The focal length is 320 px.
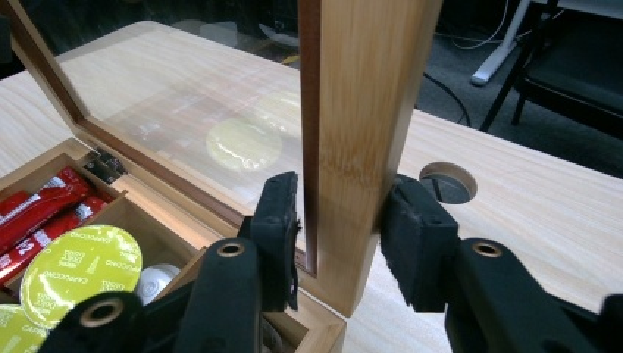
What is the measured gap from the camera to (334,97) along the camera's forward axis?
69mm

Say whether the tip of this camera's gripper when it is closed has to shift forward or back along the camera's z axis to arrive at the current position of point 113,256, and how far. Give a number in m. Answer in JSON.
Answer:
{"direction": "forward", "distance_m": 0.054}

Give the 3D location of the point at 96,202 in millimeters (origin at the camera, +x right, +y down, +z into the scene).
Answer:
(-136, 16, 201)

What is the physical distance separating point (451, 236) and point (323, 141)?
0.04 meters

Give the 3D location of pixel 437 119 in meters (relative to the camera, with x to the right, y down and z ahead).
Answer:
(0.137, -0.061, 0.346)

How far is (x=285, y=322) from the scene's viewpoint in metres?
0.15

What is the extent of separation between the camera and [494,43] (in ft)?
5.57

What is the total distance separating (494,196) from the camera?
27.6cm

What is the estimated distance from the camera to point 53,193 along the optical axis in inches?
7.43

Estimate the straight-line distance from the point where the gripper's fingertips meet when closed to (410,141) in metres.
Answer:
0.23

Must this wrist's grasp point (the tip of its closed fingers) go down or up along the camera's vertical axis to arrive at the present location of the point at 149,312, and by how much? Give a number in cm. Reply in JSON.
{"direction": "down", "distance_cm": 2.0}

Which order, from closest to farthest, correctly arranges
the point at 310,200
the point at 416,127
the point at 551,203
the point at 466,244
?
1. the point at 466,244
2. the point at 310,200
3. the point at 551,203
4. the point at 416,127

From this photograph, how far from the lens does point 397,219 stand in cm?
8.4

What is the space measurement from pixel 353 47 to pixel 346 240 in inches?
2.10

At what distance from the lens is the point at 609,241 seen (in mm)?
244

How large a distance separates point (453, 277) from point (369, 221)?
2.4cm

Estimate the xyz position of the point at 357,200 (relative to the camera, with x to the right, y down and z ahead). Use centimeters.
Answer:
(1.2, 0.6, 8.3)

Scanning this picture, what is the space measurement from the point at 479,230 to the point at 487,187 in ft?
0.16

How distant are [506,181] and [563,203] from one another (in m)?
0.05

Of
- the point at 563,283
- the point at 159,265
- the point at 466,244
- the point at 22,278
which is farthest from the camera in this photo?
the point at 563,283

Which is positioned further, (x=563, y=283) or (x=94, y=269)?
(x=563, y=283)

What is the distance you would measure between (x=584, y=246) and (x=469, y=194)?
8.7cm

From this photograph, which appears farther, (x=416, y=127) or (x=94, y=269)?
(x=416, y=127)

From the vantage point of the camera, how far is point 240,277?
0.06m

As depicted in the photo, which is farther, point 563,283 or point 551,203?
point 551,203

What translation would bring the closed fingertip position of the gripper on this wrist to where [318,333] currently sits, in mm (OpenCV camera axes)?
(-6, 61, 25)

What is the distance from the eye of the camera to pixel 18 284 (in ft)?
0.52
